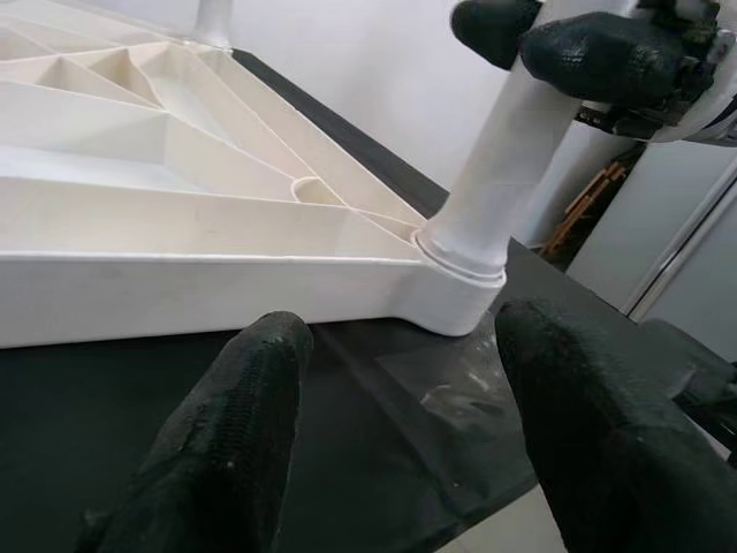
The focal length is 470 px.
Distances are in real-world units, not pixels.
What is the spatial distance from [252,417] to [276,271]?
129 millimetres

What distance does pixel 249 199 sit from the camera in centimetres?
22.0

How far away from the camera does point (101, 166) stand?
27.5 cm

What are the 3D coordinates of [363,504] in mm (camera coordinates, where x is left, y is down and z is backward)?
(2, 76, -157)

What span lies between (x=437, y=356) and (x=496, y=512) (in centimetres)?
8.4

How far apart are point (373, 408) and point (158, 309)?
9.2 cm

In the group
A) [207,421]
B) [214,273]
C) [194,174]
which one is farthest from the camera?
[194,174]

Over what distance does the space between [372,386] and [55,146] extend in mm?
225

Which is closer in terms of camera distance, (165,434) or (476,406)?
(165,434)

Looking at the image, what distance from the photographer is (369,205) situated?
300 mm

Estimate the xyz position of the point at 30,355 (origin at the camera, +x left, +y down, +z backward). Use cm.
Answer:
(11.1, 2.6, -15.4)

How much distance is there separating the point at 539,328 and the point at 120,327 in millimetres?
144

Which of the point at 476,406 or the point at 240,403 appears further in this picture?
the point at 476,406

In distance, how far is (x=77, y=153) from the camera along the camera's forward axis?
0.274 meters

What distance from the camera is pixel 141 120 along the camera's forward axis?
0.288 meters

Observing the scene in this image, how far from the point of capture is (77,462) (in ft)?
0.437

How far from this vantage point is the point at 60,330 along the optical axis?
0.515 ft

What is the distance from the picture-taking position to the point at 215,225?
21.7 centimetres

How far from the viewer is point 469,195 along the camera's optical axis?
23.4 cm

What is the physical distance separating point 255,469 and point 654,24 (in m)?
0.219

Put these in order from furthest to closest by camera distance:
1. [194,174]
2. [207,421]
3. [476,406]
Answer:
[194,174] > [476,406] > [207,421]

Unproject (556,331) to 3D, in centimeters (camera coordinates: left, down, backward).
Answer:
(-3.2, 1.0, -8.1)

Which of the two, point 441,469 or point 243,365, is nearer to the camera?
point 243,365
